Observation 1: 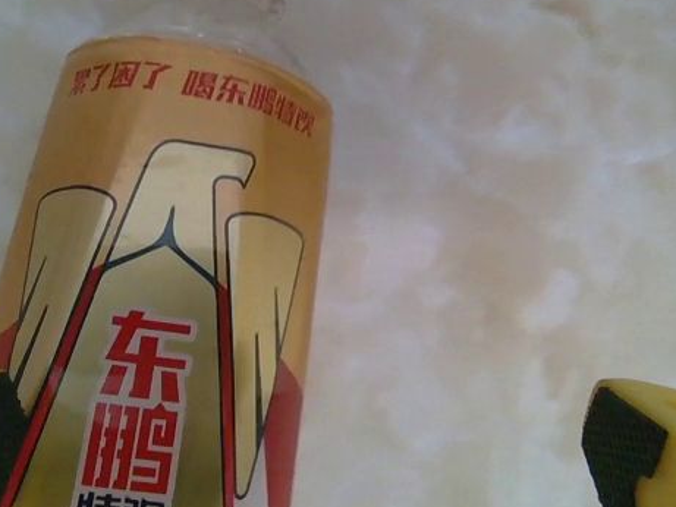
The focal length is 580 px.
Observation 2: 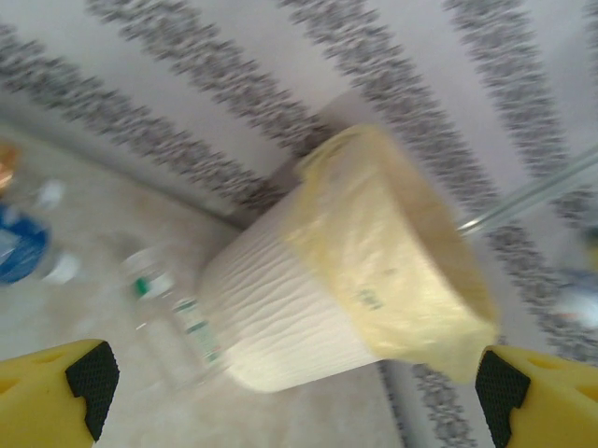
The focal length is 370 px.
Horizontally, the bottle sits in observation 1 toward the left.
